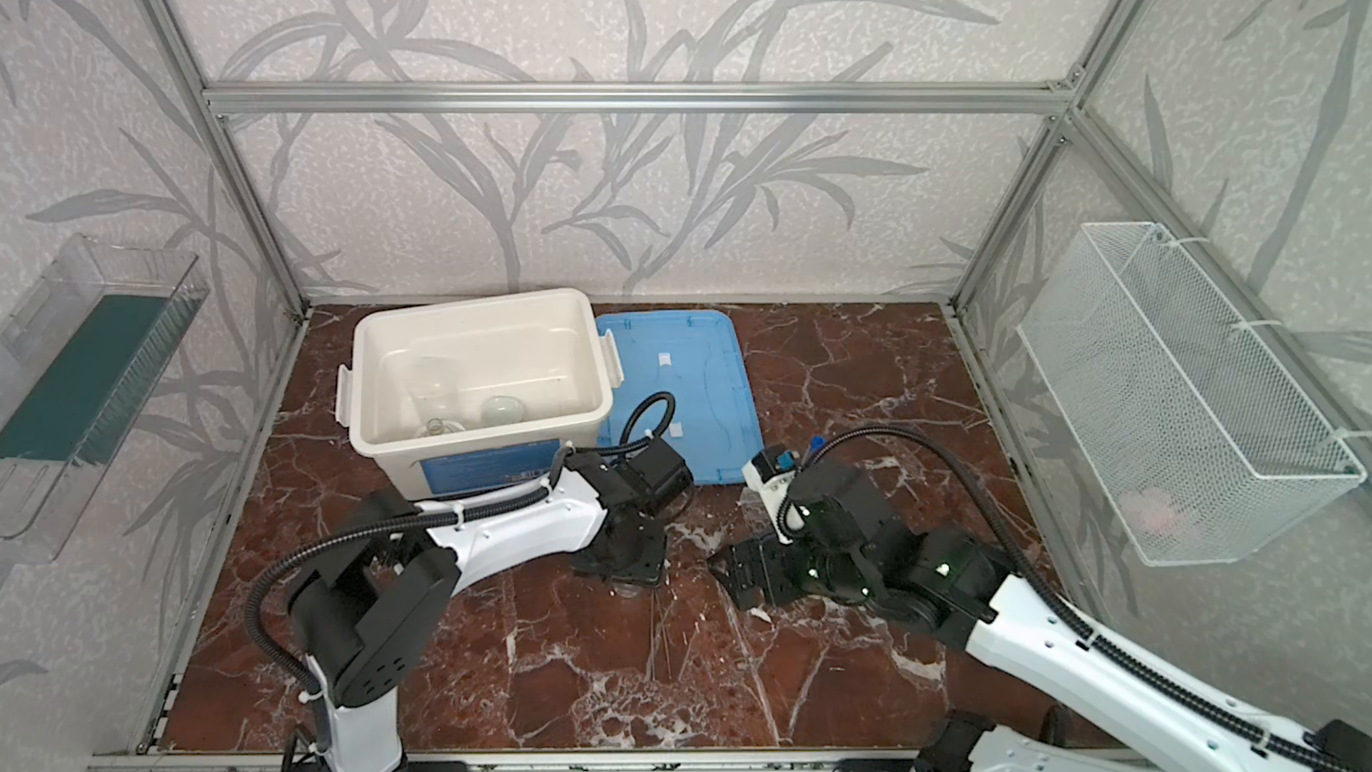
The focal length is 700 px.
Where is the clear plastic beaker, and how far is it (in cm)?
(429, 385), 101.8 cm
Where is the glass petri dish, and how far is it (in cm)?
(504, 410), 106.9 cm
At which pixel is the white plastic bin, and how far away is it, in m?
(470, 394), 1.127 m
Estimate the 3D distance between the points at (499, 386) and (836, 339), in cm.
57.4
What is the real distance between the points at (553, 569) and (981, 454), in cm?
65.7
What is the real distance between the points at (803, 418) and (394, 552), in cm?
73.1
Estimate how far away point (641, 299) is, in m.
1.267
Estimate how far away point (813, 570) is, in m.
0.644
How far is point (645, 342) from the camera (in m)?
1.178
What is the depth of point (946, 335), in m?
1.202
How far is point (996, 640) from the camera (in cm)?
50.4
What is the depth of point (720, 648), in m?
0.858
